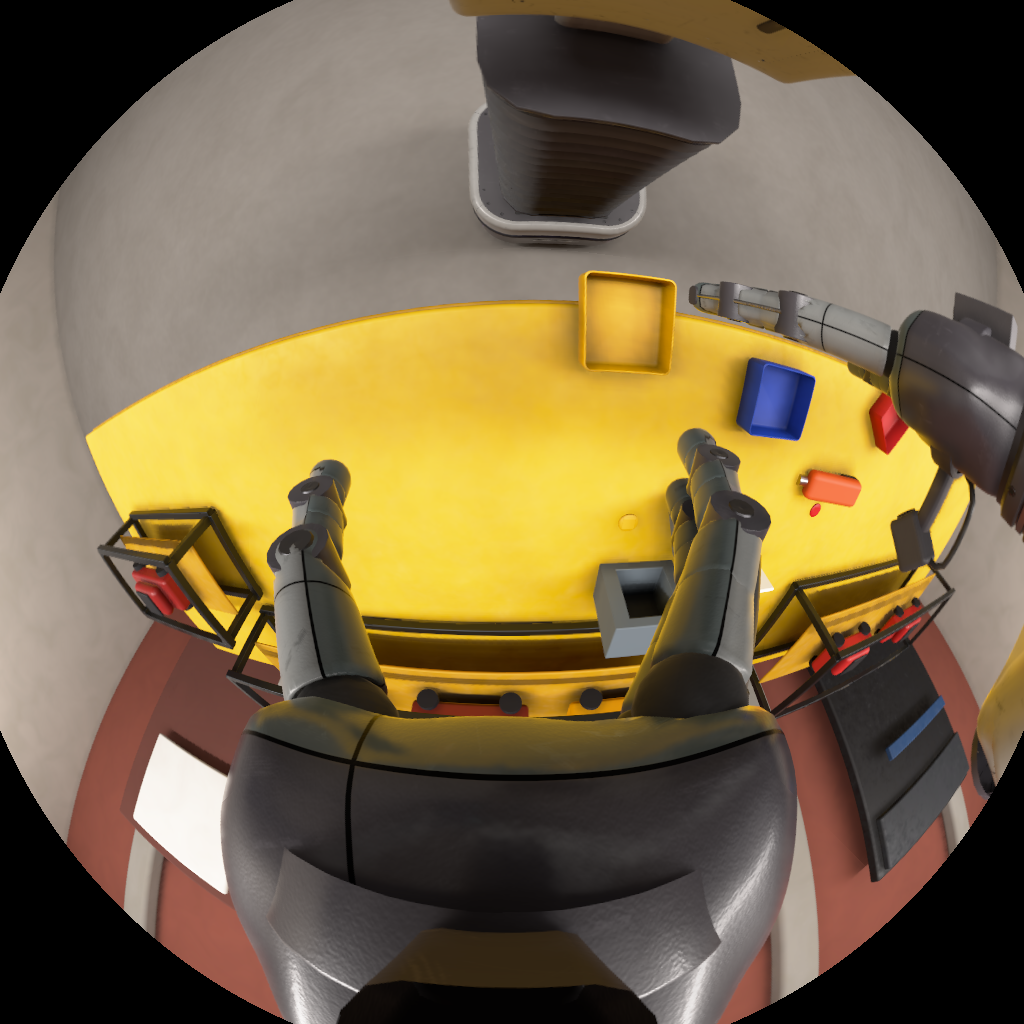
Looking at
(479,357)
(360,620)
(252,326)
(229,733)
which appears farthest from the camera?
(229,733)

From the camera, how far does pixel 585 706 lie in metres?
0.660

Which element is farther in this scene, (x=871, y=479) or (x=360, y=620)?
(x=871, y=479)

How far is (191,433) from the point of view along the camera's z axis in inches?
18.19

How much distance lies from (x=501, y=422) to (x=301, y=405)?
0.330m

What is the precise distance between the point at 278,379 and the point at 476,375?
1.085 feet

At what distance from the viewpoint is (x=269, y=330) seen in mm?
968

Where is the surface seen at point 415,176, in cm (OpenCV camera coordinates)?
(-32.2, -111.9, 68.3)

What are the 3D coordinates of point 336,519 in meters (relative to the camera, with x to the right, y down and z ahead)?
(-0.057, 0.002, 0.098)

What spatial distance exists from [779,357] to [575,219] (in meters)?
0.621

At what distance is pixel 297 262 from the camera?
82.4cm

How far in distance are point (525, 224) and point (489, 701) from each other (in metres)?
1.230

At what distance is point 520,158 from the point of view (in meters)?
0.305

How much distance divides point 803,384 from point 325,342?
76.9cm

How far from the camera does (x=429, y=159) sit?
2.116ft

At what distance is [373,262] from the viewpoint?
2.849ft

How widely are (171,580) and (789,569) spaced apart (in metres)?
1.591

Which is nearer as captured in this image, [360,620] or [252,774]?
[252,774]

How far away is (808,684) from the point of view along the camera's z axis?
1.822 ft

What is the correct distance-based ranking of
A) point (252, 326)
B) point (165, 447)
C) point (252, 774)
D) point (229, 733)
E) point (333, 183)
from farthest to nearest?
point (229, 733) > point (252, 326) > point (333, 183) > point (165, 447) > point (252, 774)

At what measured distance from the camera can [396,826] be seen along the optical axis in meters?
0.019

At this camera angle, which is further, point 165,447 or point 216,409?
point 165,447

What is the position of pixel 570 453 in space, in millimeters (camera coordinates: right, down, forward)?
(90, -90, 507)
